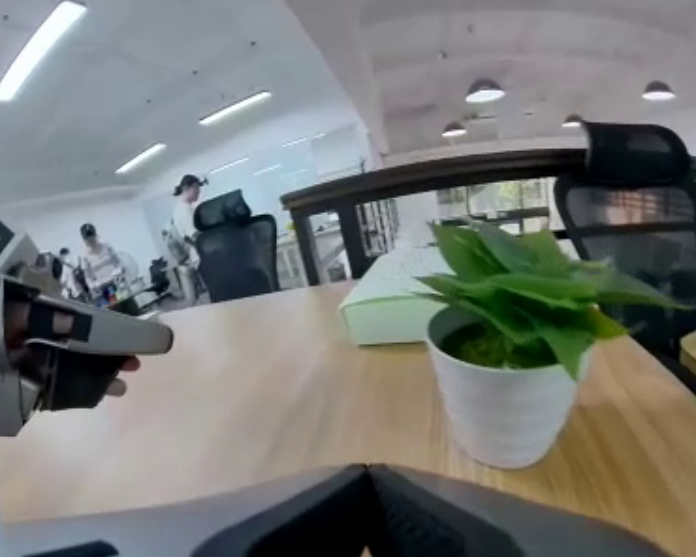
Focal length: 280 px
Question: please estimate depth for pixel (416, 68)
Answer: 442.5 cm.

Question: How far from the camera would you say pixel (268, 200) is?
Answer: 530.6 cm.

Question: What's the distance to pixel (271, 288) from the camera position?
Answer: 154.5 cm.

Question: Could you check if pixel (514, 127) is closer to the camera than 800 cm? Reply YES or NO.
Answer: YES.

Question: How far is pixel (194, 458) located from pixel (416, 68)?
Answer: 585.7 cm.

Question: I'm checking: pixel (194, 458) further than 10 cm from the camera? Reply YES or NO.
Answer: YES.

